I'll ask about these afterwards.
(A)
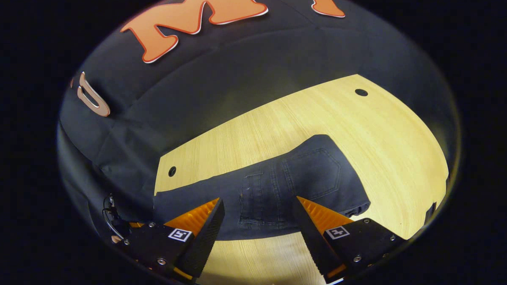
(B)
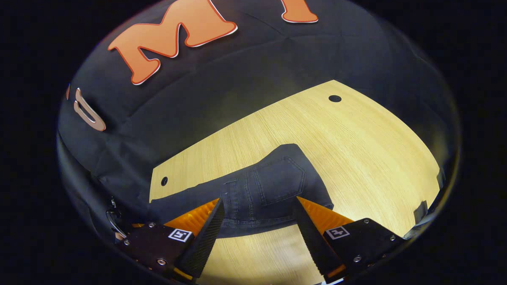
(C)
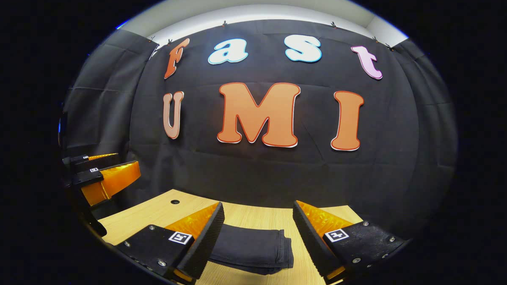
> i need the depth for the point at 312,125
Around 50.4 cm.
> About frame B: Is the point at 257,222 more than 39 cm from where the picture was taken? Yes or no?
No.
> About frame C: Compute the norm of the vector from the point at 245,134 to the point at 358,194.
roughly 69.1 cm
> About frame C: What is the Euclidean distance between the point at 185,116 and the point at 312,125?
Around 57.9 cm.
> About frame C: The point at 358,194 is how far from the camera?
Around 51.1 cm.
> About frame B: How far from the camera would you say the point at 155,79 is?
27.3 cm, roughly.
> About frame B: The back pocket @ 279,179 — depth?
The depth is 29.5 cm.
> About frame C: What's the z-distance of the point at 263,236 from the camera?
Depth: 36.9 cm.
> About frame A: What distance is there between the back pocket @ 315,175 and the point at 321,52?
Estimated: 42.9 cm.
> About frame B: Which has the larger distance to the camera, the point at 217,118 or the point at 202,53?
The more distant is the point at 217,118.
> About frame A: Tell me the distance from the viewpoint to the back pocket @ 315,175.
The depth is 24.3 cm.
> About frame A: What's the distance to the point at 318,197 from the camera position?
21.3 cm.
